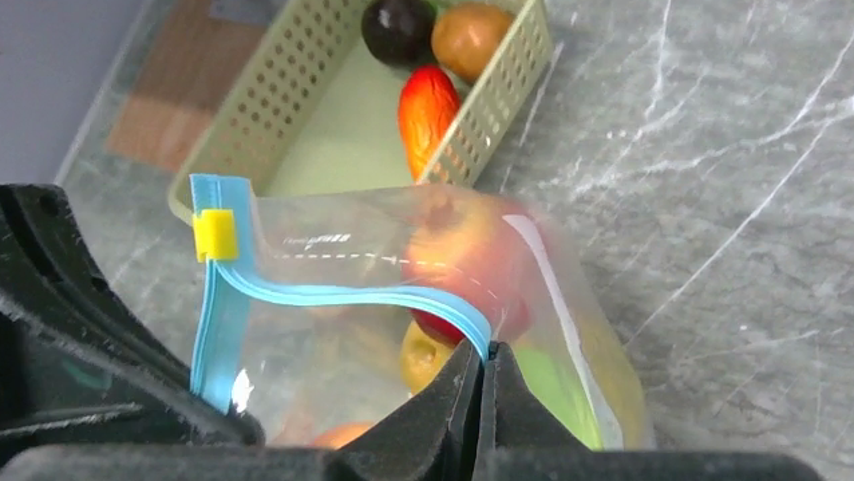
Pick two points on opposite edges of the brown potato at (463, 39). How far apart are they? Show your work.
Physical span ≈ 5.8 cm
Edges: (446, 67), (486, 4)
Apparent span = √((486 − 446)² + (67 − 4)²) = 75 px
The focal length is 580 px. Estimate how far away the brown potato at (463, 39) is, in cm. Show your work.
Distance from the camera = focal length × physical span ÷ apparent span = 580 × 5.8 ÷ 75 = 44.9 cm
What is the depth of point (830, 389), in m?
0.377
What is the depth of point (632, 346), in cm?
42.0
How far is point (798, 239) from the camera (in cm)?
40.3
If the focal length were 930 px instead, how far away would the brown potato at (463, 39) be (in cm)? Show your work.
Distance from the camera = focal length × physical span ÷ apparent span = 930 × 5.8 ÷ 75 = 71.9 cm
